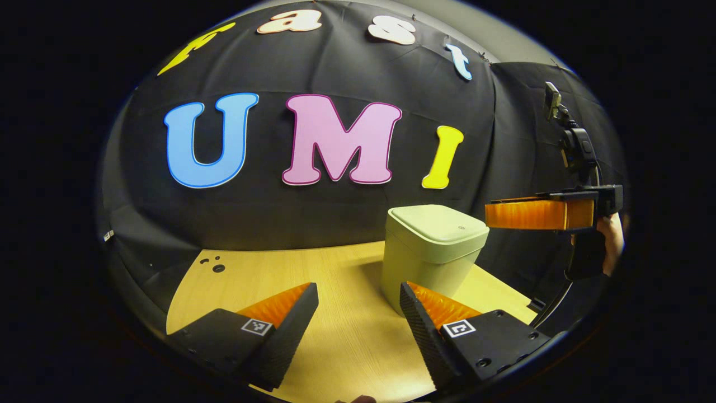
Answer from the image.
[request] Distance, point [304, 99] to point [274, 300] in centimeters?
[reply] 49.8
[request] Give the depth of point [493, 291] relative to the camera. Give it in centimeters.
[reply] 43.6
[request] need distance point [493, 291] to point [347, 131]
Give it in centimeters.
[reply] 77.9
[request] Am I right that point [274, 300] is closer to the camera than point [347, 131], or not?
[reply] Yes.
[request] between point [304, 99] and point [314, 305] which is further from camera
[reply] point [304, 99]
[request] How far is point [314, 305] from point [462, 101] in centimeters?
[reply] 83.9
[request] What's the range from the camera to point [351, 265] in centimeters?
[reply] 60.6
